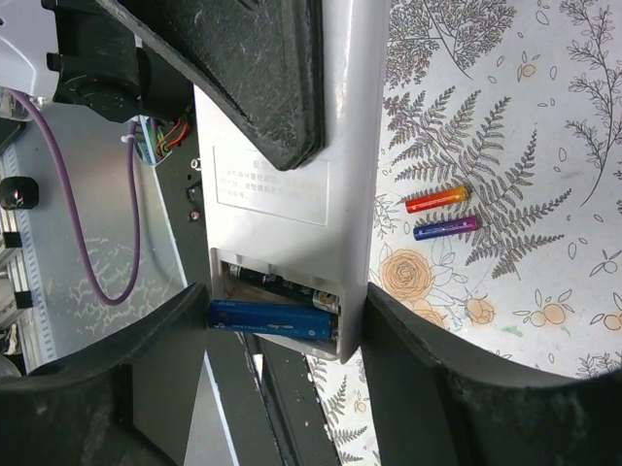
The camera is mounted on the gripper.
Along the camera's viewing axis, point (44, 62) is 30.3 cm out.
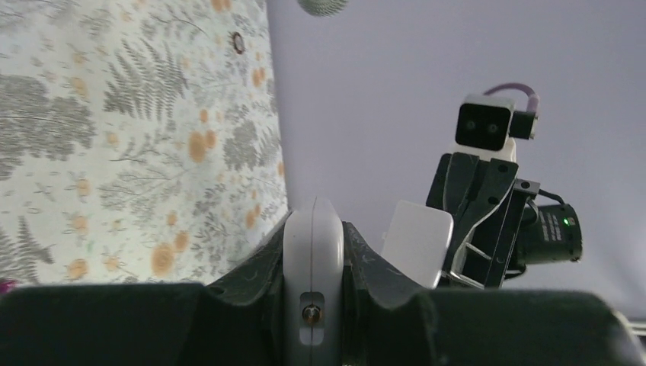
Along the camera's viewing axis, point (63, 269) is 29.4 cm out.
